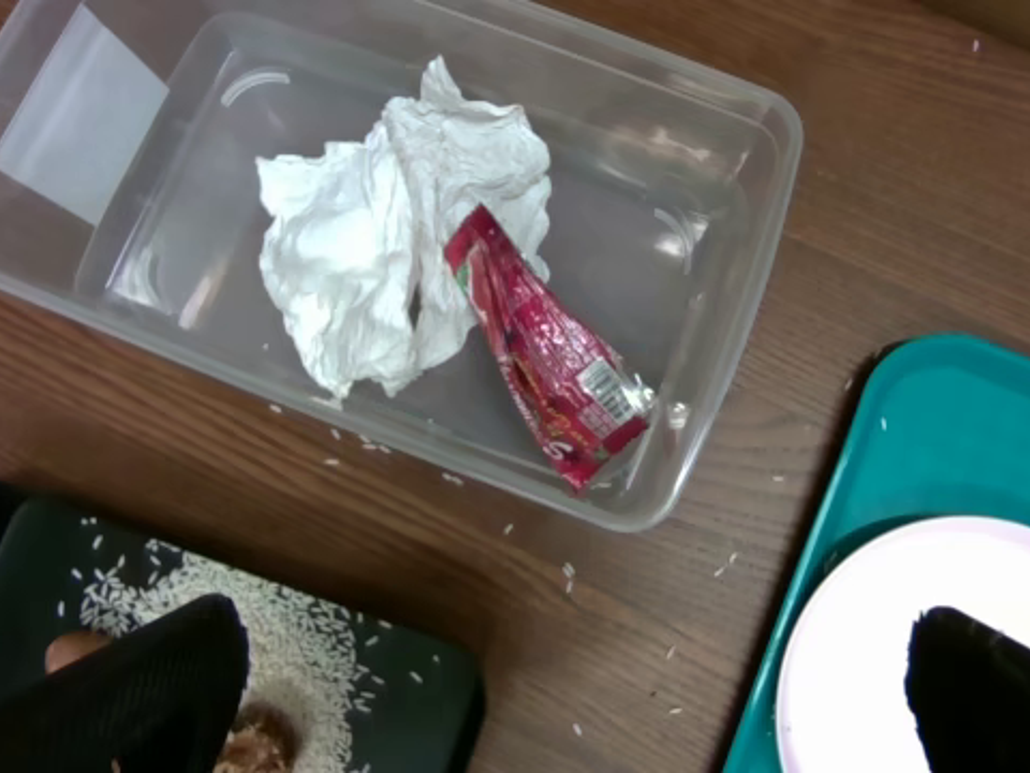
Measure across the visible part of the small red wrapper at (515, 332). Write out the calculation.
True size ≈ 12.9 cm
Opposite edges: (444, 253), (620, 449)
Apparent size = sqrt((620 - 444)^2 + (449 - 253)^2) = 263 px
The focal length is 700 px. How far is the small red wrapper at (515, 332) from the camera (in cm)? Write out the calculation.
Distance from the camera = focal length * true size / apparent size = 700 * 12.9 / 263 = 34.3 cm
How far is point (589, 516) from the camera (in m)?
0.33
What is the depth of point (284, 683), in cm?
33.7
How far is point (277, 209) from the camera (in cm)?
36.3
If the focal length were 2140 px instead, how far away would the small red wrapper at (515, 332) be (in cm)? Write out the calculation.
Distance from the camera = focal length * true size / apparent size = 2140 * 12.9 / 263 = 105.0 cm
